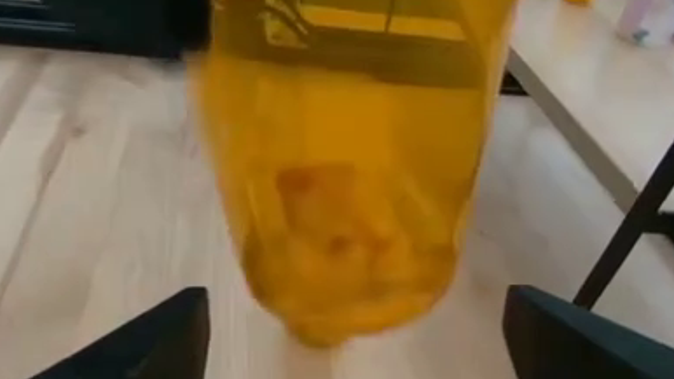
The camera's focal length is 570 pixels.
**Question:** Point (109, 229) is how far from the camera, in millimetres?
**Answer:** Maybe 369 millimetres.

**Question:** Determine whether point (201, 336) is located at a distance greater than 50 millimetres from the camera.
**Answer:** yes

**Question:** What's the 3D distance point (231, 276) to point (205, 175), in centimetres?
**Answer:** roughly 10.9 centimetres

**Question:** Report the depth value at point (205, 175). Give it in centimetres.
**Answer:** Point (205, 175) sits about 43.5 centimetres away.

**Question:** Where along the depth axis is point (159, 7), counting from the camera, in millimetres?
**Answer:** I'd say 43 millimetres.

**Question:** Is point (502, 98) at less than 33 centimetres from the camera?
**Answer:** no

